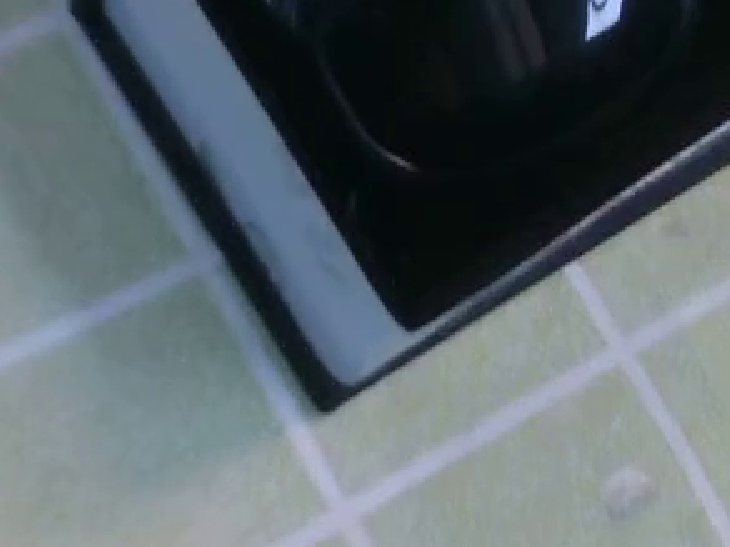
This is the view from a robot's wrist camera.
Q1. Please determine how far apart the case at pixel (223,191) and the point at (131,233) are.
A1. 0.014 m

Q2. Tell me how far into the scene the case at pixel (223,191) sits, measured from the camera.
(A) 0.194 m
(B) 0.342 m
(C) 0.110 m
A2. A

Q3. How far off is the point at (538,463) from the point at (316,423)?
(A) 0.051 m
(B) 0.011 m
(C) 0.019 m
(D) 0.031 m
A3. D

Q4. Checking: how far is the point at (268,460) from my camera right now?
(A) 0.193 m
(B) 0.380 m
A4. A

Q5. what depth is the point at (538,463) at
(A) 0.046 m
(B) 0.201 m
(C) 0.419 m
(D) 0.097 m
A5. B

Q6. What's the camera depth reading for the point at (316,423)?
(A) 0.397 m
(B) 0.097 m
(C) 0.196 m
A6. C

